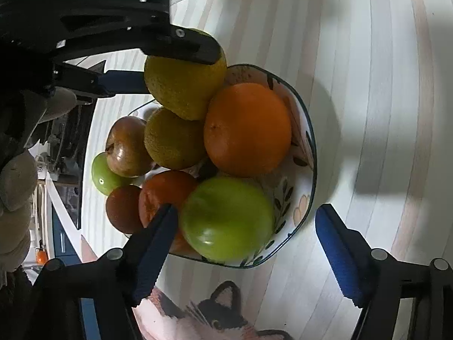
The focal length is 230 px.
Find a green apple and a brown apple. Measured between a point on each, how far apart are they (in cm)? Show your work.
Green apple: pixel (227, 218), depth ≈ 13.0 cm
Brown apple: pixel (127, 146), depth ≈ 20.4 cm
Difference in the image plane ≈ 11.1 cm
Depth difference = 20.4 − 13.0 = 7.4 cm
Distance = √(difference in the image plane² + depth difference²) = √(11.1² + 7.4²) = 13.3 cm
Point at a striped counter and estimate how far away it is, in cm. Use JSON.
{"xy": [417, 116], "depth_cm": 12.4}
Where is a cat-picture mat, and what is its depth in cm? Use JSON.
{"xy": [217, 335], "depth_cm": 18.4}
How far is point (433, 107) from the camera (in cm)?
11.8
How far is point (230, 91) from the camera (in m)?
0.14
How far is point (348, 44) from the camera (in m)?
0.16
